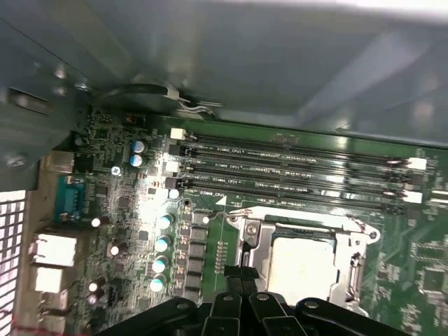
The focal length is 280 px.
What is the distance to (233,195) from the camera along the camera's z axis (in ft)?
0.61

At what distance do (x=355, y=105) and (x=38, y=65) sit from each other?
13.3cm

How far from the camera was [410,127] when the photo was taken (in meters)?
0.15

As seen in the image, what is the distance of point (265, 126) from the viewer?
187mm

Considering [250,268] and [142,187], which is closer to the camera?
[250,268]

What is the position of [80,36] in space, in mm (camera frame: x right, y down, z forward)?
(-46, -44, 89)

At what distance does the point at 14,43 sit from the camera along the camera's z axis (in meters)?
0.09

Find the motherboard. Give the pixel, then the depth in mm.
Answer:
[113, 202], 189 mm

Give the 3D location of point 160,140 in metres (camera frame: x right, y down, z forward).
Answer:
(-0.042, -0.022, 0.188)

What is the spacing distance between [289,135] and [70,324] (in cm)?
19.1

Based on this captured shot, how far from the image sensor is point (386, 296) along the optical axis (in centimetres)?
18.7

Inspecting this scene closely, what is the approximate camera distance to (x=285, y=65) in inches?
3.75

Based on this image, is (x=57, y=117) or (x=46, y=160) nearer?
(x=57, y=117)

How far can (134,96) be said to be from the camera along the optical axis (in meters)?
0.15

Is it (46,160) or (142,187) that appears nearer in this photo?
(46,160)

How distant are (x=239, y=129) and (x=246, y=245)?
7.8 cm

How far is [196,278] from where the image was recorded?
182 millimetres

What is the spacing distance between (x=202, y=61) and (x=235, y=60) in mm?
13
